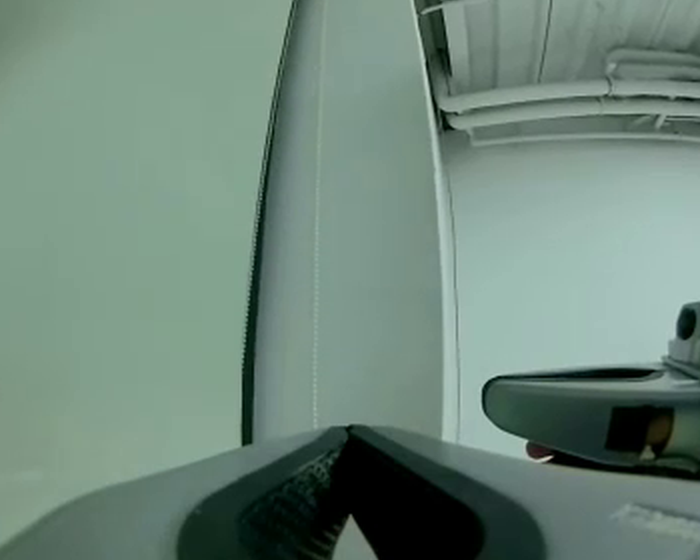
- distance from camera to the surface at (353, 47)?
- 41.1 cm.
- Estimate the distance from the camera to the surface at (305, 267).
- 36.5 cm.
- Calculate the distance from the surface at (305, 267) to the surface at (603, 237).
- 183.1 cm.
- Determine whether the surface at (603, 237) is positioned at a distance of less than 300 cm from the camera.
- Yes.
